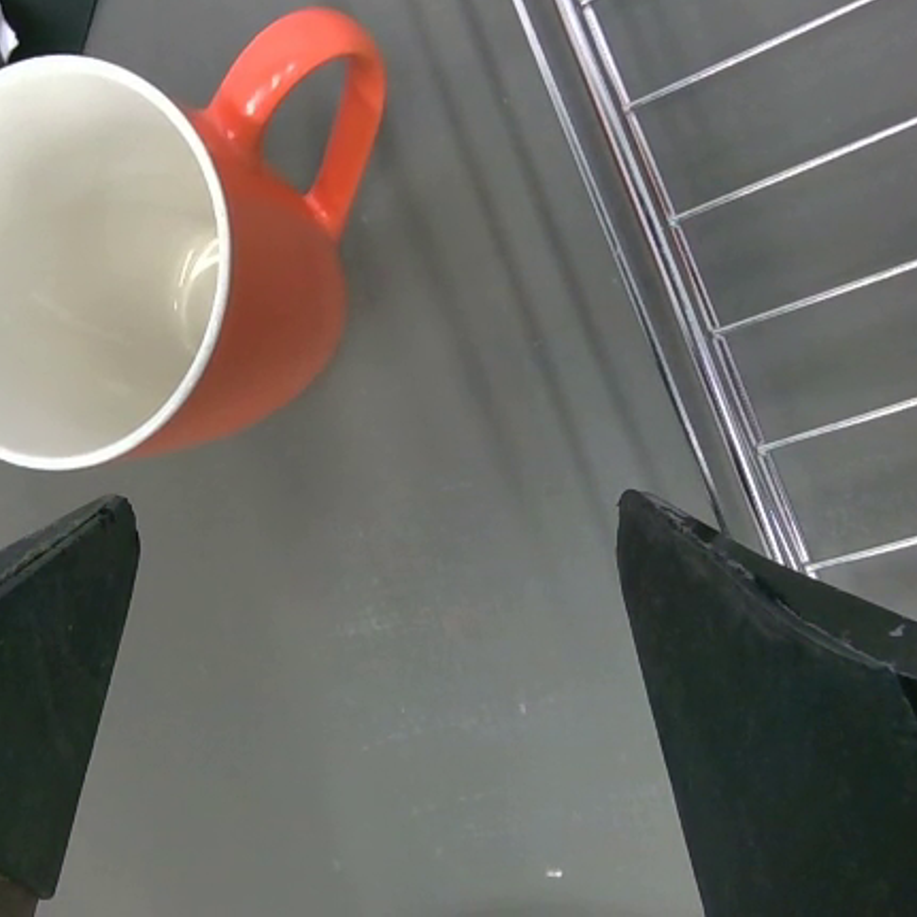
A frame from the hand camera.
Q: Which one's closer to the fingers, the orange mug located at (113,288) or the dish rack located at (794,81)?
a: the orange mug
b: the dish rack
A: a
